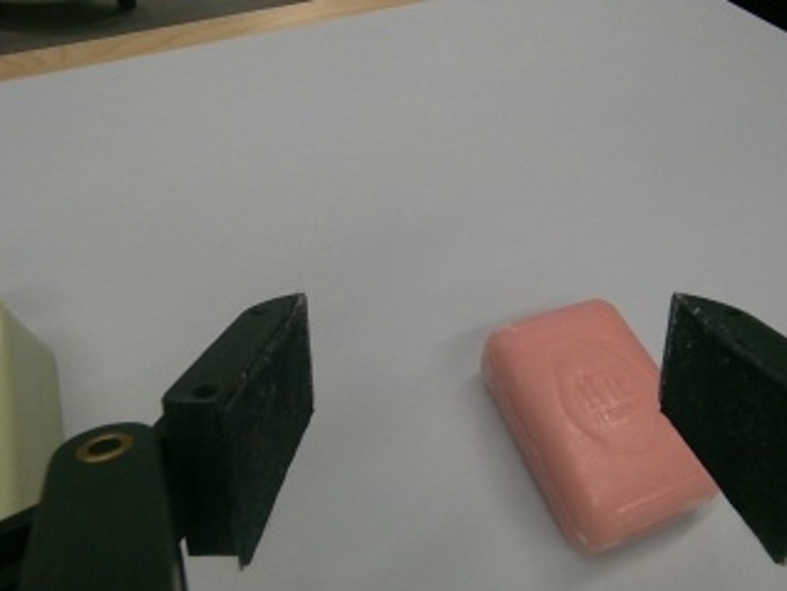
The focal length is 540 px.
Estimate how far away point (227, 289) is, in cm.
22.3
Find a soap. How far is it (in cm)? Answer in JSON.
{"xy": [599, 415], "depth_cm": 16.9}
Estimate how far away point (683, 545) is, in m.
0.174
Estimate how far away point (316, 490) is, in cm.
17.6
